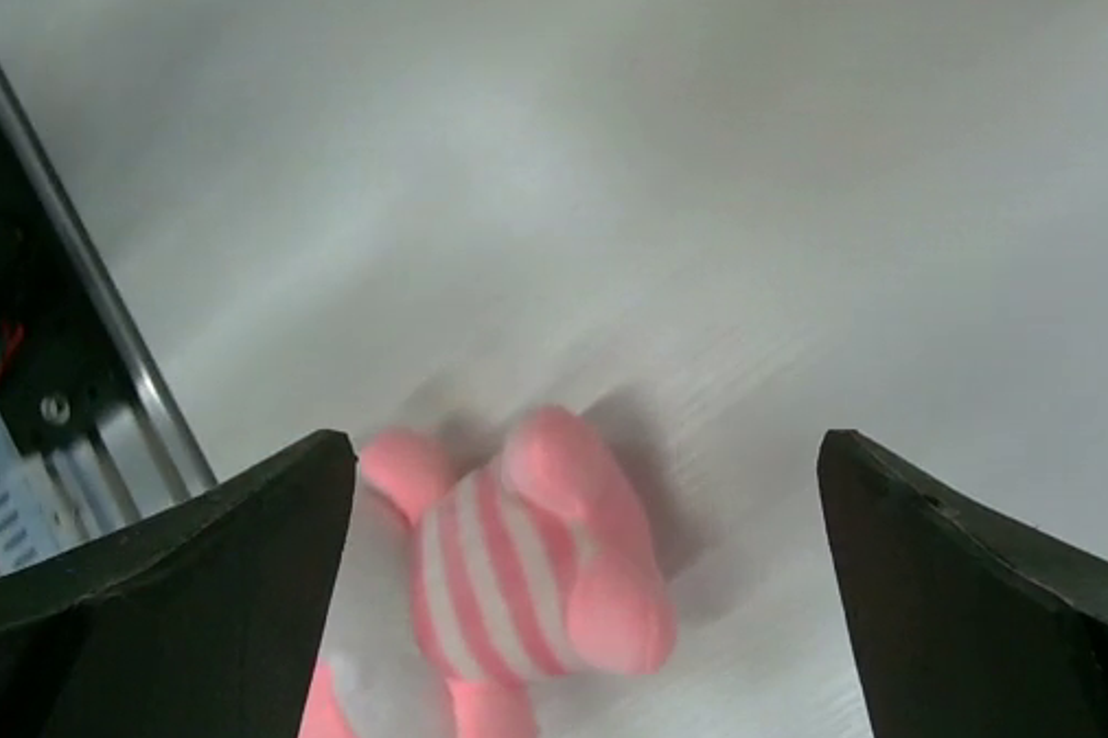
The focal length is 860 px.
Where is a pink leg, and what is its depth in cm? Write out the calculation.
Location: (498, 728)
Edge pixels: (458, 736), (537, 736)
Size in pixels = 537 - 458 = 79 px
Real size ≈ 2.9 cm
Depth = focal length × real size / size in pixels = 860 × 2.9 / 79 = 31.6 cm
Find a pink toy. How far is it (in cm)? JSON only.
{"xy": [506, 577], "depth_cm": 29.4}
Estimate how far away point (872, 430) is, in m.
0.332
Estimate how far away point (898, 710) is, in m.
0.112
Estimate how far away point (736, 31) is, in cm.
35.4
